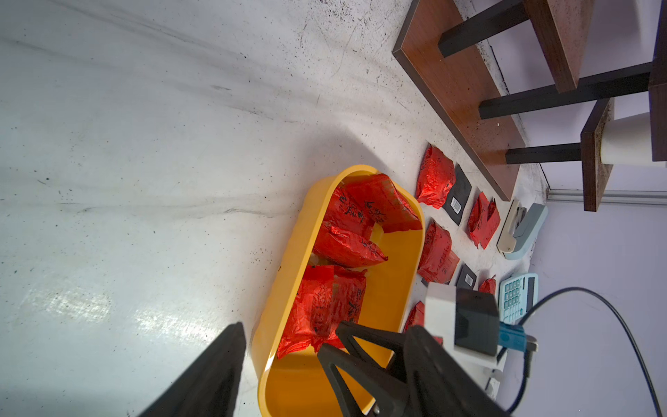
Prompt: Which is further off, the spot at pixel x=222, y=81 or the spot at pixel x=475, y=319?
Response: The spot at pixel x=222, y=81

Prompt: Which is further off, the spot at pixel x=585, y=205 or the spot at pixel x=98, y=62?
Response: The spot at pixel x=585, y=205

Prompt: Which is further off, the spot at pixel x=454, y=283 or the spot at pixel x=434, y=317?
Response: The spot at pixel x=454, y=283

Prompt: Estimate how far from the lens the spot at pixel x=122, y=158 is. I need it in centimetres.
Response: 18.3 centimeters

